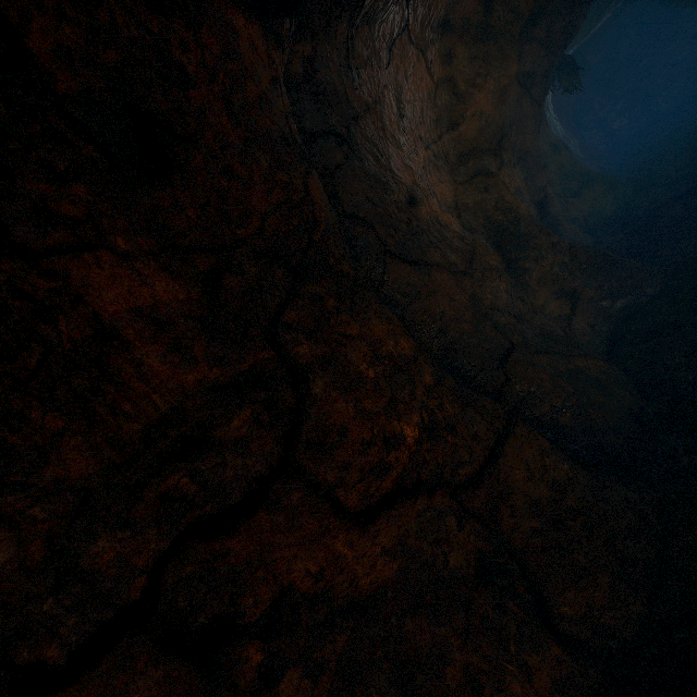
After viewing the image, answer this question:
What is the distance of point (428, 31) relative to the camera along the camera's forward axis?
14.0ft

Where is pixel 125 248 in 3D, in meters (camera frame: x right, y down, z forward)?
(-1.12, -0.50, 1.75)

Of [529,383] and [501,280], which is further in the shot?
[501,280]

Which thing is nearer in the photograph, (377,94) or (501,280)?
(377,94)

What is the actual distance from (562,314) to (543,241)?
49.8 inches

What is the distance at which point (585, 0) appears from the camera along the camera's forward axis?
20.2 ft

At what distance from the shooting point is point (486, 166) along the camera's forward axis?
18.2ft

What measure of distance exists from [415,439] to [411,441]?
0.18 feet

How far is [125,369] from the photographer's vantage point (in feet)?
5.56

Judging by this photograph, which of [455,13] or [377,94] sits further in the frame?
[455,13]

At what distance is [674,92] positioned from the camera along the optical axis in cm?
1650

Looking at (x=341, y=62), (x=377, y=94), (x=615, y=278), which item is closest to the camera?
(x=341, y=62)

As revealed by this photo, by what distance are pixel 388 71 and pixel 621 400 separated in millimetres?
4211

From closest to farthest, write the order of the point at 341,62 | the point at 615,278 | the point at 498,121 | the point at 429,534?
the point at 429,534
the point at 341,62
the point at 615,278
the point at 498,121

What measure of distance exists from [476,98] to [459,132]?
0.54 metres

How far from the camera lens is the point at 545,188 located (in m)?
7.91

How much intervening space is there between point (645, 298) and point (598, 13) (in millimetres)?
11178

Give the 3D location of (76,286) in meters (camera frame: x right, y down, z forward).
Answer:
(-1.24, -0.28, 1.59)

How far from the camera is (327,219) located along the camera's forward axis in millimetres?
2861

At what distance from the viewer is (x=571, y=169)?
10.3m

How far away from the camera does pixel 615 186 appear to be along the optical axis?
32.5ft

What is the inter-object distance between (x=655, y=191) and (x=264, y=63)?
1099cm

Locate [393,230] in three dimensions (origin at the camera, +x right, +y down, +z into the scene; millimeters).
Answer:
(470, -1230, 3627)
